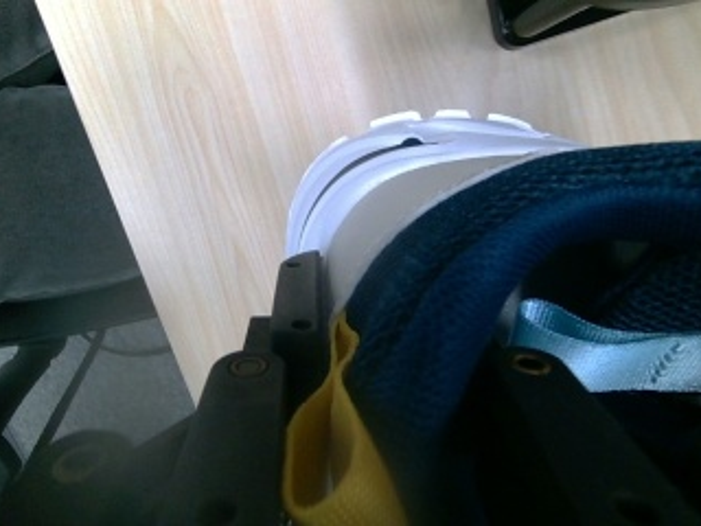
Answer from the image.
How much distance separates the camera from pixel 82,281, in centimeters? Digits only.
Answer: 43.7
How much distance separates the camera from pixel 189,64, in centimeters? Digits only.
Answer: 28.6
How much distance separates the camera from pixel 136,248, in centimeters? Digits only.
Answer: 31.7
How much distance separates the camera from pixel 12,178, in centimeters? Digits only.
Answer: 38.0
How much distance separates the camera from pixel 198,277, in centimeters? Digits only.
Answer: 32.3
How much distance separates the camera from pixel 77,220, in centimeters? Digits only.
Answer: 39.5
